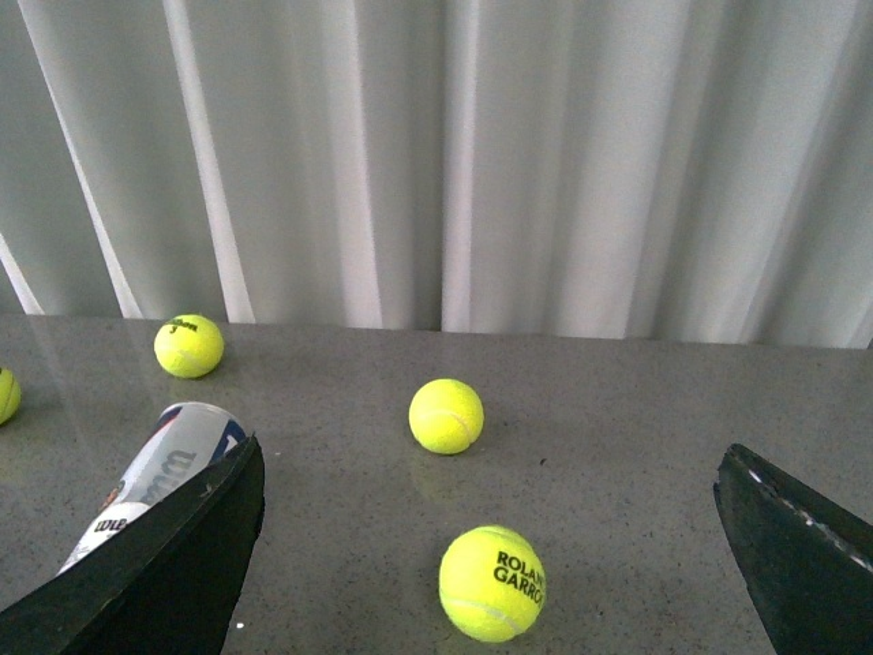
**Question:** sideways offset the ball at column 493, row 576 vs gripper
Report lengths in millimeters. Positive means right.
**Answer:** 24

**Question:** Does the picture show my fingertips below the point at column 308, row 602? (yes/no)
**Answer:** No.

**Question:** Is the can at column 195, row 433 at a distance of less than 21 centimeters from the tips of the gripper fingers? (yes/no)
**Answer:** No.

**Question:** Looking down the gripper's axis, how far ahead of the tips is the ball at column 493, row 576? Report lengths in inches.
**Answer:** 5.0

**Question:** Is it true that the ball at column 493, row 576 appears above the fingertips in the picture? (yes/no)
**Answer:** No.

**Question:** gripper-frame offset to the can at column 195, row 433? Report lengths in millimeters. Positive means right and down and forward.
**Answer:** -191, 200, 240

